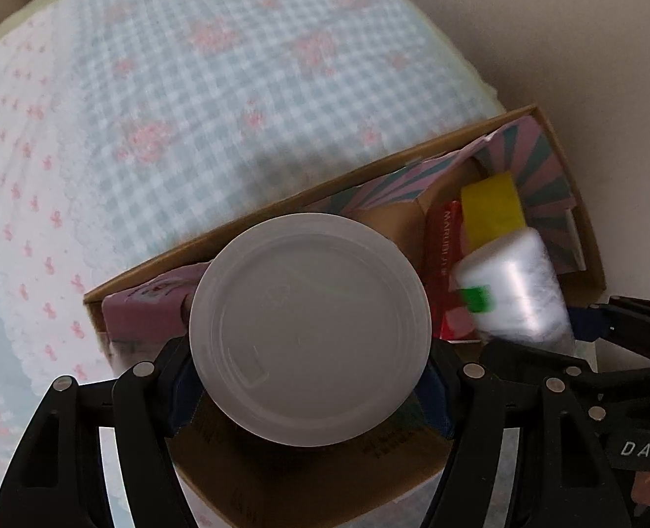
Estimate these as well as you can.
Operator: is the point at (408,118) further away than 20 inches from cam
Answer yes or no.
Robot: no
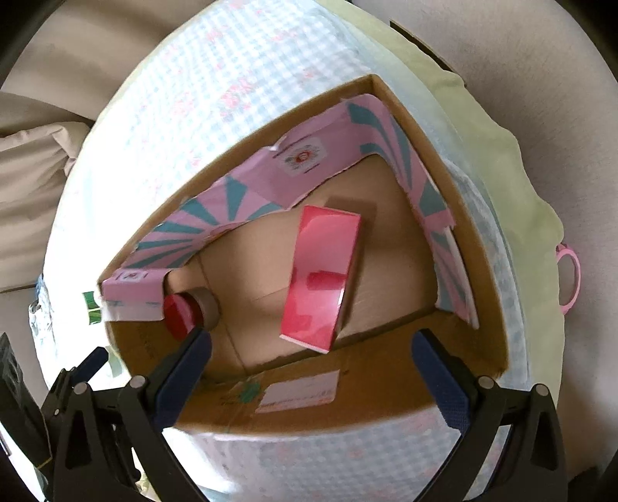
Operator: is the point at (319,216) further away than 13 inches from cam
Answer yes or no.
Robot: no
